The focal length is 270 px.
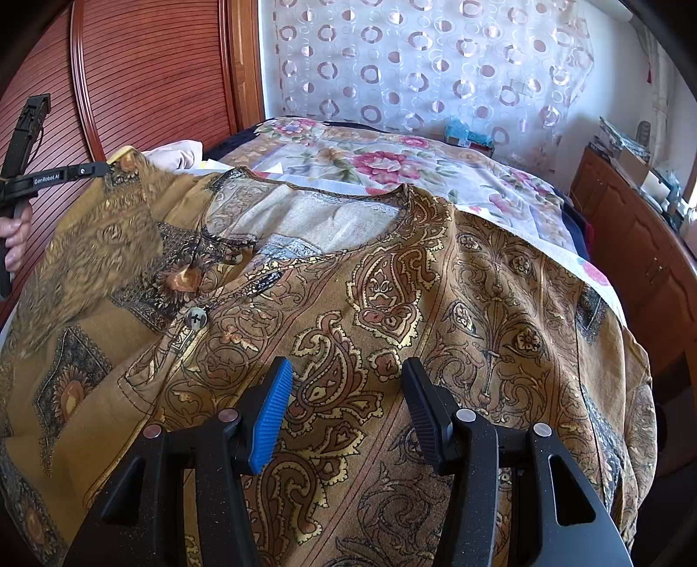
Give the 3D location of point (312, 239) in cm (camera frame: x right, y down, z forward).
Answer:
(-2.4, -3.8, 17.7)

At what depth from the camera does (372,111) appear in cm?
153.7

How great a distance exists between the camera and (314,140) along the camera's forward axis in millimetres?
998

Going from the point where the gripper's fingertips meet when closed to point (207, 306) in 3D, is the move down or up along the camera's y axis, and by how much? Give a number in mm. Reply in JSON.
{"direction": "up", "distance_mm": 31}

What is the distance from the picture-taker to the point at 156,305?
0.137 meters

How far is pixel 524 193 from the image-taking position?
806 millimetres

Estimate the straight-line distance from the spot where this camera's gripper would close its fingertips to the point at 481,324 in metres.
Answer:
0.075

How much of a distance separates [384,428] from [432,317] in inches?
2.46

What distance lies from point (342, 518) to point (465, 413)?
0.062 m

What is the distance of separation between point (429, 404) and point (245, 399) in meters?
0.059

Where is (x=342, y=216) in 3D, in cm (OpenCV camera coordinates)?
(-0.4, -5.9, 19.5)

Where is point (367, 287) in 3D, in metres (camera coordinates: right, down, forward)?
(0.011, -0.005, 0.151)

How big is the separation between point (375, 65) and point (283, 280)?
73.98 inches

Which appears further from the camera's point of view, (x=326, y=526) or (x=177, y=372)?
(x=177, y=372)

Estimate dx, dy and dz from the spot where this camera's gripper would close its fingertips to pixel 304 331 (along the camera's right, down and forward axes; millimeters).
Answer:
(-22, -19, 2)

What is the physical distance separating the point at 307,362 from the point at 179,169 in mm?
338

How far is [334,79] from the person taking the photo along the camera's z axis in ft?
4.646

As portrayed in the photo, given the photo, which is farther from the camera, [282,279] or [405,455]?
[282,279]

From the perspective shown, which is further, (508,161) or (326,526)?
(508,161)

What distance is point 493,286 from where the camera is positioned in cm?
15.0

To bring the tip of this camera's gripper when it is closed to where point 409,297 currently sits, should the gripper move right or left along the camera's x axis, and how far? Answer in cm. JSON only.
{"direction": "right", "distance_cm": 3.3}

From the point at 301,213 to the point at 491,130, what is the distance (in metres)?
1.794

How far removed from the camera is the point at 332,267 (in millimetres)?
160

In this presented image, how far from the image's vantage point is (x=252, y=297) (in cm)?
14.1

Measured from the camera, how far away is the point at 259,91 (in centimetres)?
153.5

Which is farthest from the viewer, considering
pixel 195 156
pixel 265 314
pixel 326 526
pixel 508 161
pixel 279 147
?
pixel 508 161

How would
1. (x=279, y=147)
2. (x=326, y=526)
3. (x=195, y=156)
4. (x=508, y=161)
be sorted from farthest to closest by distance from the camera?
1. (x=508, y=161)
2. (x=279, y=147)
3. (x=195, y=156)
4. (x=326, y=526)
